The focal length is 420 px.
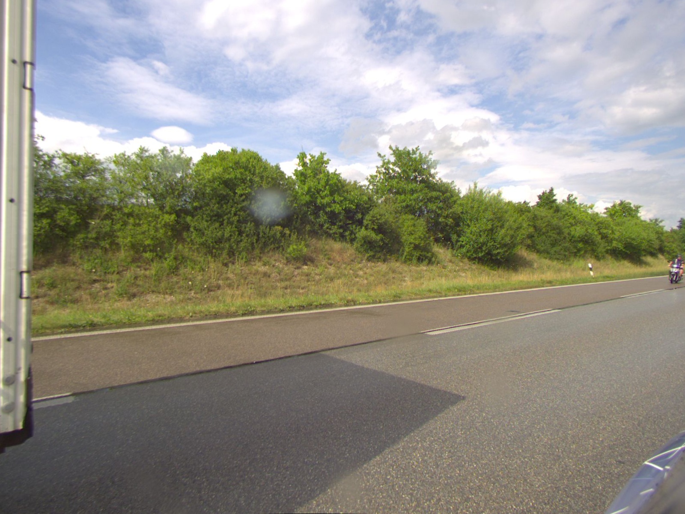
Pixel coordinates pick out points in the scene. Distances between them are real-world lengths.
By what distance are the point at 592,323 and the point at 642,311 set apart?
3.24m

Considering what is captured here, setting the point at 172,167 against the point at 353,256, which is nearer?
the point at 172,167

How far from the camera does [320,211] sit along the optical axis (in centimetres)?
2318

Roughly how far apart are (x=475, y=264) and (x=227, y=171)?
18.5 metres

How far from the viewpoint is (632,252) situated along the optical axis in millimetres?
53966

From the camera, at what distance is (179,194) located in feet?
57.9

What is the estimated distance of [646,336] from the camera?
8184 mm

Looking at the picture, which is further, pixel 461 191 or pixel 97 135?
pixel 461 191

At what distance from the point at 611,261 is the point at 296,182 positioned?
131ft

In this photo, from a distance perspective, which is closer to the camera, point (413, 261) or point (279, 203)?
point (279, 203)

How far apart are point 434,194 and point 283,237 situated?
1260cm

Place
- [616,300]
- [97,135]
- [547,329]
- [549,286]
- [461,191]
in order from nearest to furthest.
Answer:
[97,135] → [547,329] → [616,300] → [549,286] → [461,191]

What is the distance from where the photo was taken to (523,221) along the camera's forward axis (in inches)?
1305

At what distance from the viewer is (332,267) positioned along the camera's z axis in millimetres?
20851

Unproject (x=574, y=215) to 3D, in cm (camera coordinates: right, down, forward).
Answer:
(2312, -402, 4404)

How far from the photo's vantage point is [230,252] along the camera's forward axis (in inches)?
718

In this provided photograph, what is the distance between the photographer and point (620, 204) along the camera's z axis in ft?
199

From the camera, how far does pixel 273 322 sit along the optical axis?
8.91 m

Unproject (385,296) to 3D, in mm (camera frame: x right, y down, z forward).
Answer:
(1370, 1223, 13823)

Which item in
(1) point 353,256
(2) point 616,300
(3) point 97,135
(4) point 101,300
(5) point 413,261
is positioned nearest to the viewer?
(3) point 97,135

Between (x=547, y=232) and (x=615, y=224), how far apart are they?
14918mm

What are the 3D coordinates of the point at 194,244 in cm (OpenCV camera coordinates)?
(-615, -49, 1721)

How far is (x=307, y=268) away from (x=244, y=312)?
979 cm
